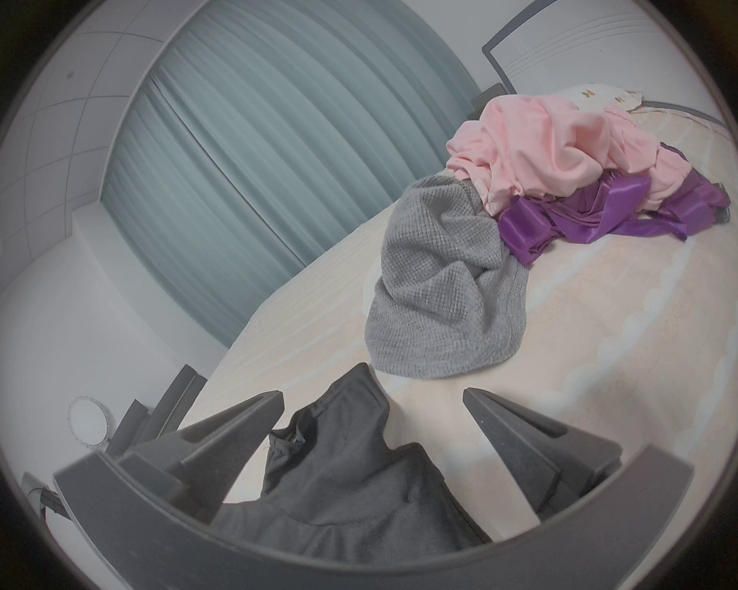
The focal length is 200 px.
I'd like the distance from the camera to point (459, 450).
approx. 3.7 in
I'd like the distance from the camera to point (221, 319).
approx. 74.0 in
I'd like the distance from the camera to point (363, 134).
approx. 40.6 in
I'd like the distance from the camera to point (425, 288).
approx. 5.5 in
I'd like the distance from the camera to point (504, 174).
approx. 5.4 in
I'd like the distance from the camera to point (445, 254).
approx. 5.5 in
